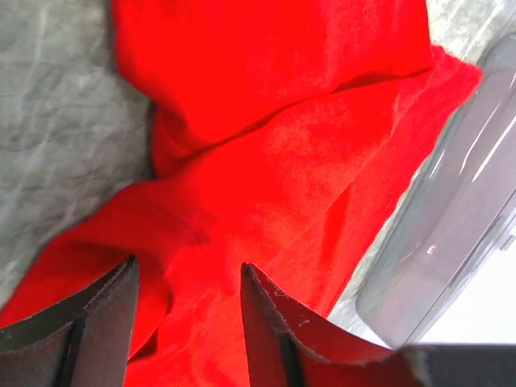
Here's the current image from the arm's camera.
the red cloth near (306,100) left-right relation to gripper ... Right
